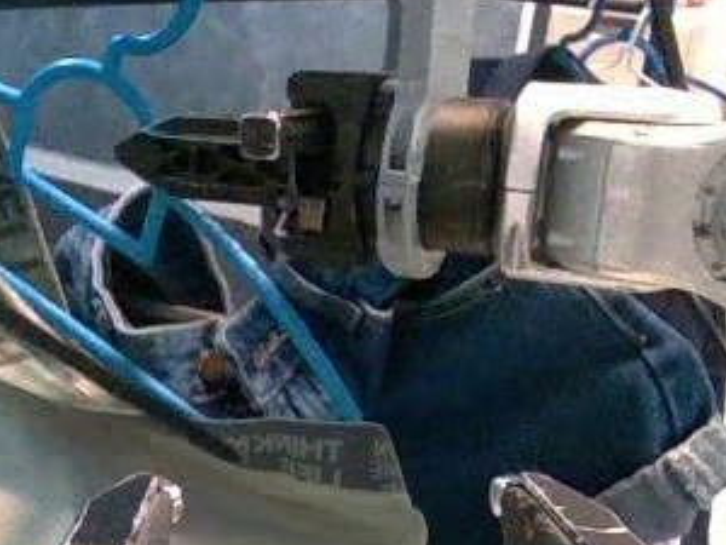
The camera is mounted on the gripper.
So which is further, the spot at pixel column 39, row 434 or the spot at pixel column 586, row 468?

Probably the spot at pixel column 586, row 468.

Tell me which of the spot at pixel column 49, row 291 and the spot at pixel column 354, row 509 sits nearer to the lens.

The spot at pixel column 354, row 509 is closest.

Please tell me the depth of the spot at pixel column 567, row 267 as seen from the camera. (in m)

I'd estimate 0.300 metres.

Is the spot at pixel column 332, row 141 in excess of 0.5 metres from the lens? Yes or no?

No

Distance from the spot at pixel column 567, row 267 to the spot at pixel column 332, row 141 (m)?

About 0.085 metres.

